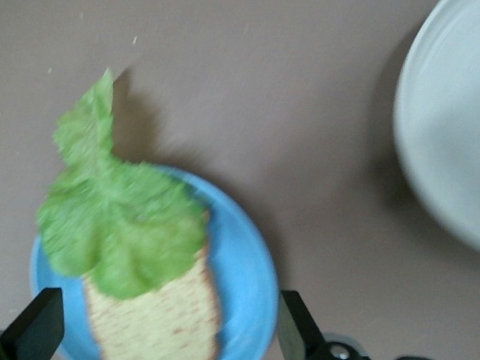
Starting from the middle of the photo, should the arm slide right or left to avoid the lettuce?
right

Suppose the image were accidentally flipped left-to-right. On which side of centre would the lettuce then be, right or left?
right

